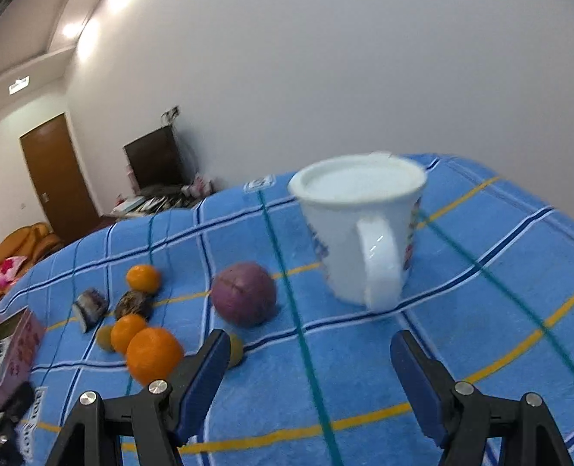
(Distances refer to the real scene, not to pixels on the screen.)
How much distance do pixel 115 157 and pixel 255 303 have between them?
3091mm

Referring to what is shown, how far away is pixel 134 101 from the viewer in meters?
1.79

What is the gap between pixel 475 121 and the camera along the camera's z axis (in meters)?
0.76

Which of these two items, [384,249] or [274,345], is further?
[274,345]

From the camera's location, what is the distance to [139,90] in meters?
1.69

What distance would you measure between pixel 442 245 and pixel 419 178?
8.8cm

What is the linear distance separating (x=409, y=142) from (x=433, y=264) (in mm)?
934

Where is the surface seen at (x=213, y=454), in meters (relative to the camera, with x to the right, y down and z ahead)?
(-0.048, 0.128, 0.112)

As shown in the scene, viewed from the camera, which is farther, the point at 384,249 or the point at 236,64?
the point at 236,64

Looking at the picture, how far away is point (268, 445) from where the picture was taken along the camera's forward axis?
111 millimetres

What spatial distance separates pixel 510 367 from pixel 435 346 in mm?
57

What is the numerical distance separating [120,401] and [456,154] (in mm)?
1144

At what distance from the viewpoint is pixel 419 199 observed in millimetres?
161

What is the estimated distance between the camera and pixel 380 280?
141 millimetres

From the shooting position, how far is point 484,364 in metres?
0.12

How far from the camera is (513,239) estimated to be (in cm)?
16.2

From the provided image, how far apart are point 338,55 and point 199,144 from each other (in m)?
1.06

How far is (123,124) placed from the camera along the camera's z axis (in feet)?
6.71

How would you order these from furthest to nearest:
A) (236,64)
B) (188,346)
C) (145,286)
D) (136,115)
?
(136,115) > (236,64) > (145,286) > (188,346)

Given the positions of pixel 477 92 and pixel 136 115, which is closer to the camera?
pixel 477 92

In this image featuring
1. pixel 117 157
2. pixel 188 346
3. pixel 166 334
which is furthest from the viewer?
pixel 117 157

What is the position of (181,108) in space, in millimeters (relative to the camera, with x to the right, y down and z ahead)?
(-720, -854, 1555)

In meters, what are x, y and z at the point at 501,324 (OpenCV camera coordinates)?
(0.145, 0.058, 0.129)
